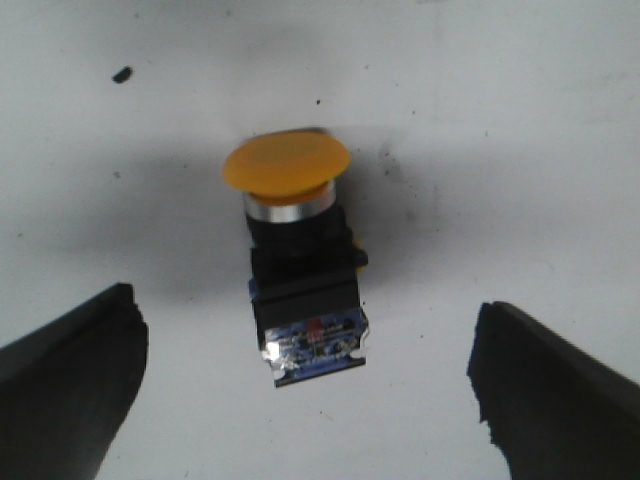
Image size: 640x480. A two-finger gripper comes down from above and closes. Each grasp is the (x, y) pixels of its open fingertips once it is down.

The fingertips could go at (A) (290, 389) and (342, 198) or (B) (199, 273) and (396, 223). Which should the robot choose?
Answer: B

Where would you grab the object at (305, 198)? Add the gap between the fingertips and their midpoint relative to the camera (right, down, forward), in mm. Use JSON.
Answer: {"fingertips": [[211, 266], [388, 231]], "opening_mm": 62, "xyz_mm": [-6, 11, 169]}

